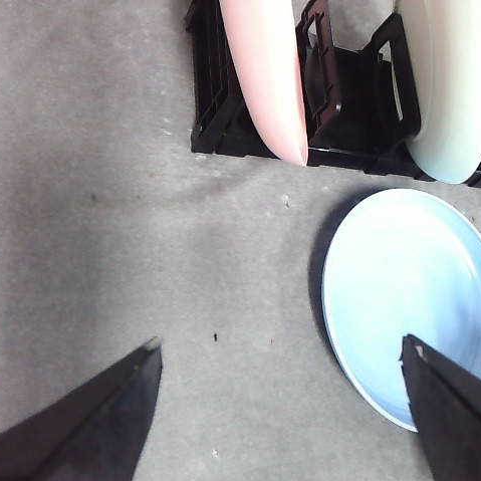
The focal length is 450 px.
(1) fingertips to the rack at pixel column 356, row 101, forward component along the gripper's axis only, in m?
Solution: 0.327 m along the approach axis.
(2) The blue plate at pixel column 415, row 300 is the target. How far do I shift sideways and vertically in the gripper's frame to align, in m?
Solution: It's 0.115 m right and 0.118 m down in the gripper's frame.
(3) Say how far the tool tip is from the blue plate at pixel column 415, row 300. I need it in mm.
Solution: 302 mm from the fingertips.
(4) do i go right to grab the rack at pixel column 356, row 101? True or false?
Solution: true
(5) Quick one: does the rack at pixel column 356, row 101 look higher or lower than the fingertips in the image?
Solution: In the image, the rack at pixel column 356, row 101 appears higher than the fingertips.
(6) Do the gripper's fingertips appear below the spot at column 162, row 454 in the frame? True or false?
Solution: False.
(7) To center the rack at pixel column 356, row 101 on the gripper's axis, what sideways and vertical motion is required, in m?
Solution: The alignment correction needed for the rack at pixel column 356, row 101 in gripper coordinates is 0.066 m right and 0.045 m up.
